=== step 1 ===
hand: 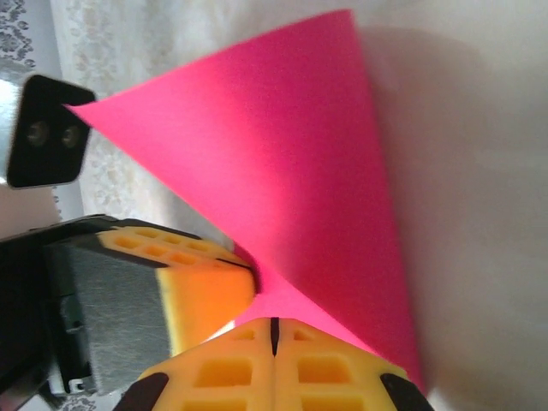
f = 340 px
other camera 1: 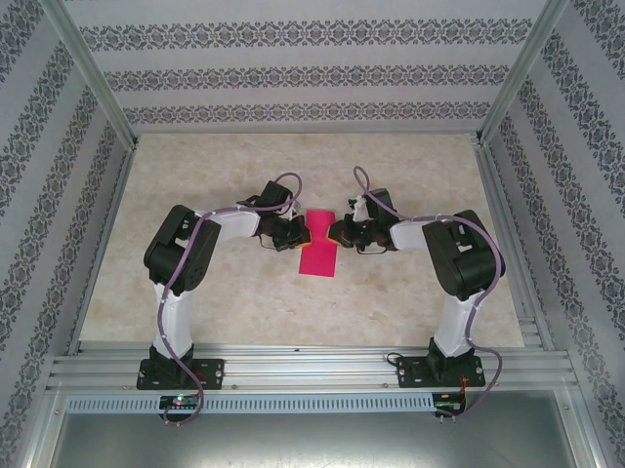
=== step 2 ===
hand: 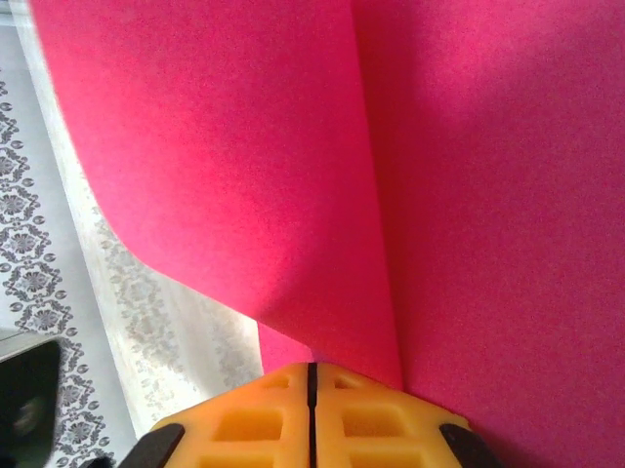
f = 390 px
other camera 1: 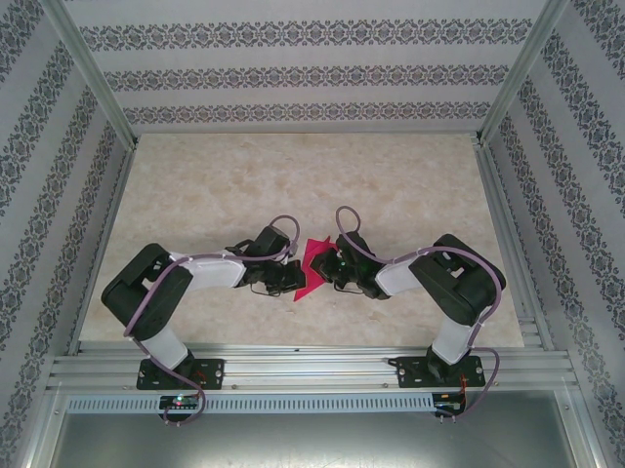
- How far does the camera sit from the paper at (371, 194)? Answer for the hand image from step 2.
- 7.3 centimetres.
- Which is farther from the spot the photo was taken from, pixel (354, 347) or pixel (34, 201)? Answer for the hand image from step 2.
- Pixel (34, 201) is further away.
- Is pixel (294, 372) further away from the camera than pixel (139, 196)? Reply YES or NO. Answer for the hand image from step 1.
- NO
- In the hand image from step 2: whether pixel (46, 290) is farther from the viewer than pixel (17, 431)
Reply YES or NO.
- YES
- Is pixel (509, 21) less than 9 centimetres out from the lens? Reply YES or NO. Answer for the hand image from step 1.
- YES
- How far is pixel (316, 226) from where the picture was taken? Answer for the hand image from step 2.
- I'd estimate 7.7 centimetres.
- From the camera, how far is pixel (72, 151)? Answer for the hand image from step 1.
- Around 14.3 centimetres.
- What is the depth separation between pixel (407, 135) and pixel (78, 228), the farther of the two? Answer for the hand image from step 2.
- Pixel (78, 228) is farther by 46.3 centimetres.
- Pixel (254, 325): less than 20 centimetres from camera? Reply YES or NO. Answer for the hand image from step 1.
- YES
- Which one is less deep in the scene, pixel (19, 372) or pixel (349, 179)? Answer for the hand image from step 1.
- Pixel (349, 179) is nearer the lens.
